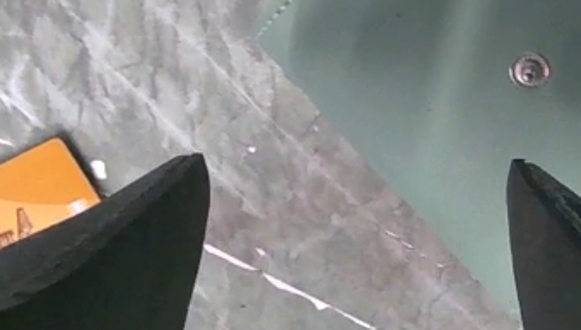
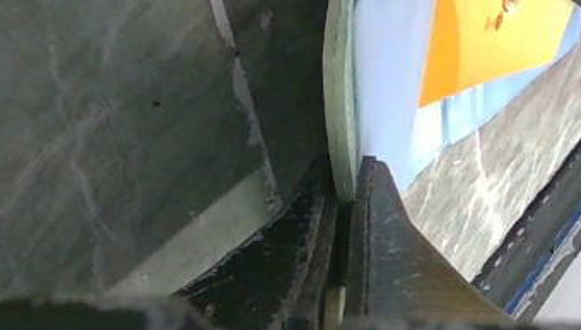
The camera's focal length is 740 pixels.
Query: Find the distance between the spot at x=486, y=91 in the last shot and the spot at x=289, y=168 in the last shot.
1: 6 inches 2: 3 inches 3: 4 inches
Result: 2
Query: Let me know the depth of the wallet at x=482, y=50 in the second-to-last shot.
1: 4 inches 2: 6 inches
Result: 2
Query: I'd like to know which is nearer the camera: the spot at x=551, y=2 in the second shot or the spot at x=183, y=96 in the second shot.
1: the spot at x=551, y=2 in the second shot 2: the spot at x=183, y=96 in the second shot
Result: 2
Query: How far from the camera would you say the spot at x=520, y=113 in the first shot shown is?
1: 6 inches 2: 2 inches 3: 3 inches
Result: 1
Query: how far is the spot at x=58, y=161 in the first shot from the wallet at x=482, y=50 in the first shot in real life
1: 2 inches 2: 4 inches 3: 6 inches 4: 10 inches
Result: 3
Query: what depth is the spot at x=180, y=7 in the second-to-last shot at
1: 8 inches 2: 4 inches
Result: 1
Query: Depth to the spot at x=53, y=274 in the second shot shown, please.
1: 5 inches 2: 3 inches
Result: 1
